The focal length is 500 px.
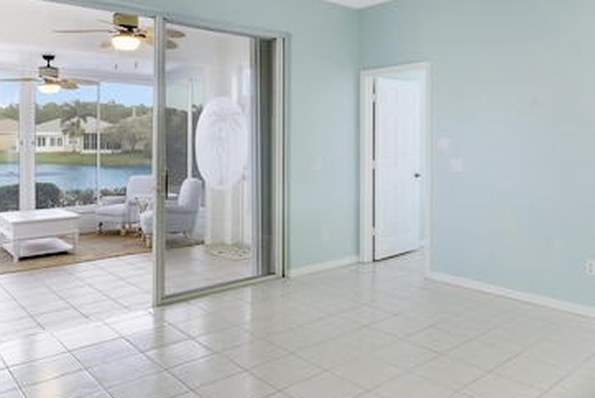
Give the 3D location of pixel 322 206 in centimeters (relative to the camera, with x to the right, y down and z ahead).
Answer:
(28, 7, 534)

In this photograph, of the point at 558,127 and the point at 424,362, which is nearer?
the point at 424,362

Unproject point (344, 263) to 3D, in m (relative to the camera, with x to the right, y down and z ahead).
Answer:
(0.53, 0.69, 5.57)

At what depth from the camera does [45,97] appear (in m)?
7.72

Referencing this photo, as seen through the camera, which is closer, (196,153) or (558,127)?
(558,127)

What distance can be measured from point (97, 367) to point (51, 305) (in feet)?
4.98

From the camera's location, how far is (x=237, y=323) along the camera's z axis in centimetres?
393

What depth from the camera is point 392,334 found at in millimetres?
3596

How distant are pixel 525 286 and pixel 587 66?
187 cm

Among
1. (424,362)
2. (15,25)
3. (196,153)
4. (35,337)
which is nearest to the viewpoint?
(424,362)

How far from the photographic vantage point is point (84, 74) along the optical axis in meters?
8.06

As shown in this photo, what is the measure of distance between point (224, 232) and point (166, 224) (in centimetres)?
66

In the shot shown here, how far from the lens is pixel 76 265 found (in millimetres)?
5963

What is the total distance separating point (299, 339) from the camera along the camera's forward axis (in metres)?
3.56

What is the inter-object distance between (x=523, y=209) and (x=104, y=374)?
3.31 metres

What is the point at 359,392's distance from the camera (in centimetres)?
283

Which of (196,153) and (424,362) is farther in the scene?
(196,153)

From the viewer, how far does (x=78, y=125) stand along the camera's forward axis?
8119 millimetres

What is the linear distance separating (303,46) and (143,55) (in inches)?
132

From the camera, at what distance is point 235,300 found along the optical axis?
450 cm

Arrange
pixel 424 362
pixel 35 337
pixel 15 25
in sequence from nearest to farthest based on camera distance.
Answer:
1. pixel 424 362
2. pixel 35 337
3. pixel 15 25

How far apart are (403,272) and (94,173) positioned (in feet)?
17.7

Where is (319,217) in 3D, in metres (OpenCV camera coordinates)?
(0.25, 0.18, 5.32)
